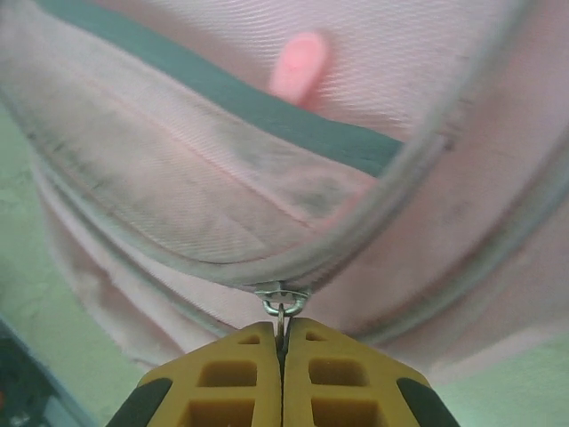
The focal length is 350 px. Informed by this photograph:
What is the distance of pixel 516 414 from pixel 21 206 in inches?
16.61

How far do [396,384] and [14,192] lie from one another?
41.6cm

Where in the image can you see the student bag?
[223, 178]

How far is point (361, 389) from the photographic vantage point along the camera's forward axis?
61 millimetres

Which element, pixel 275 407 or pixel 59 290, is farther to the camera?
pixel 59 290

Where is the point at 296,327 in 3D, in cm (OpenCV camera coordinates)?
(0.3, 2.8, 8.5)

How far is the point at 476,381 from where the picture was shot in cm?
16.2

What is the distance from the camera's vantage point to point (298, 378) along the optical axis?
6.5cm

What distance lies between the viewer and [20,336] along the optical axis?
0.34 meters

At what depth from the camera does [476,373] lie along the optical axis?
0.528ft

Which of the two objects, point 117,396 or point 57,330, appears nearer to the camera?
point 117,396

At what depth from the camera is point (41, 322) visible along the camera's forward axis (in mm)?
321

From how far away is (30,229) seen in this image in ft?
1.10

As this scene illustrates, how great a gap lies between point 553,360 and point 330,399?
145 millimetres

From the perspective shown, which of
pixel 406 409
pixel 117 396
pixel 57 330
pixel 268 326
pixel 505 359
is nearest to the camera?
pixel 406 409

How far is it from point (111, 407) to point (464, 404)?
25.3 cm

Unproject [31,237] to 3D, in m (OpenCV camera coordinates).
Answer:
(-0.242, 0.026, 0.335)

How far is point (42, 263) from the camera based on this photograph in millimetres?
325
